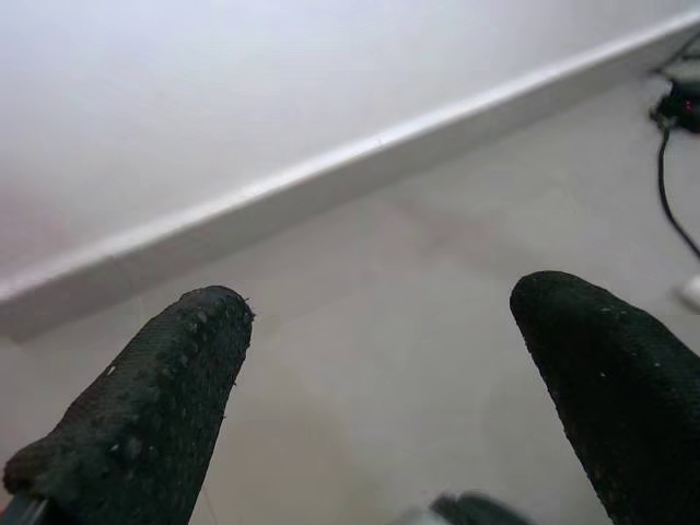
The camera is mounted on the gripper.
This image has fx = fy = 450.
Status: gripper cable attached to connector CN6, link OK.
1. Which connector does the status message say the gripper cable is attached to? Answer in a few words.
Connector CN6
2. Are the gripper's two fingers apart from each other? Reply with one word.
Yes
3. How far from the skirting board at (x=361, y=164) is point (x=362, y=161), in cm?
That's roughly 0.6 cm.
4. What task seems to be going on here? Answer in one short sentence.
No clear task can be seen, as the open gripper is just pointed at a mostly bare floor by a wall.
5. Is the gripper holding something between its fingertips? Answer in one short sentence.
No, there is nothing between the fingertips.
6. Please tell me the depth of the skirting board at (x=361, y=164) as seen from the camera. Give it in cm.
Its depth is about 72.1 cm.
